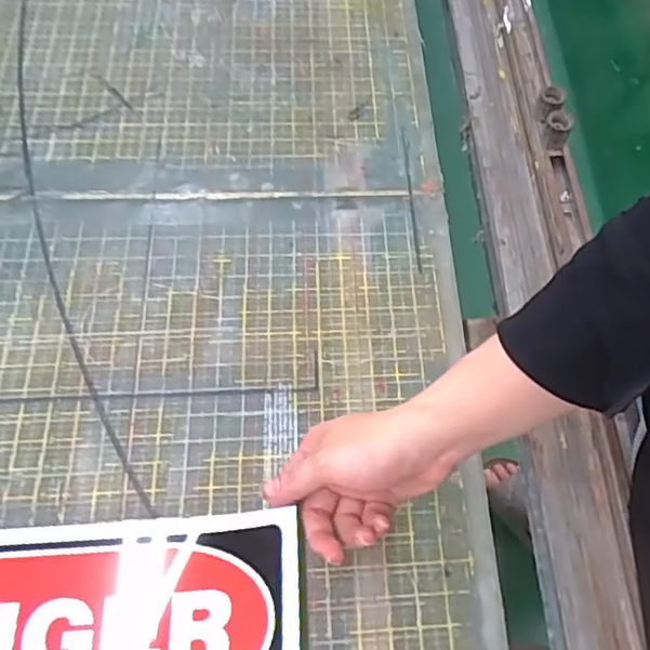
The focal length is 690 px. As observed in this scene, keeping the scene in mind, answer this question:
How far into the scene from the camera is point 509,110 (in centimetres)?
67.8

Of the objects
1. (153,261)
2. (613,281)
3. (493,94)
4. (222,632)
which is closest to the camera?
(613,281)

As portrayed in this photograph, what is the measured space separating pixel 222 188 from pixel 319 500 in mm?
298

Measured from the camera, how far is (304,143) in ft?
2.126

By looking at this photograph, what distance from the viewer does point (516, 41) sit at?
679mm

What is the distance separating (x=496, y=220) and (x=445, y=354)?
0.147m

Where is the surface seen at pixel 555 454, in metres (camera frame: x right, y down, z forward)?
(0.175, 0.099, 0.514)

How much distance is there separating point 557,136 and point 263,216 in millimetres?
272

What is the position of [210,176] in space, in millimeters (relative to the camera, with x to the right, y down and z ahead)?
(-103, -135, 629)

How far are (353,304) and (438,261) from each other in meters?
0.087

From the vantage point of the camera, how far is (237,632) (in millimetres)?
451

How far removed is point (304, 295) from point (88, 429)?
193 millimetres

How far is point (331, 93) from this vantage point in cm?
67.7

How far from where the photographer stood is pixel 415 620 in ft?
1.515

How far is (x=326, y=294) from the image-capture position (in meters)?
0.572

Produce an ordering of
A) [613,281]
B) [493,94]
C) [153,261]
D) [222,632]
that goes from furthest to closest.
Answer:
[493,94], [153,261], [222,632], [613,281]

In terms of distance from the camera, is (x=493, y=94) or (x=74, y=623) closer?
(x=74, y=623)

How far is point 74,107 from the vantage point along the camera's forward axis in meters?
0.669

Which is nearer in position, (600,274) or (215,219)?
(600,274)

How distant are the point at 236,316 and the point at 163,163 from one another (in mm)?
177

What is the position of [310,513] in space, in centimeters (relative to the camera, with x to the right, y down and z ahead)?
(-0.9, 12.7, 47.1)

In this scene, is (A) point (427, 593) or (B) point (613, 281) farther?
(A) point (427, 593)

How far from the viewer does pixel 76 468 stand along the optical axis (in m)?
0.509
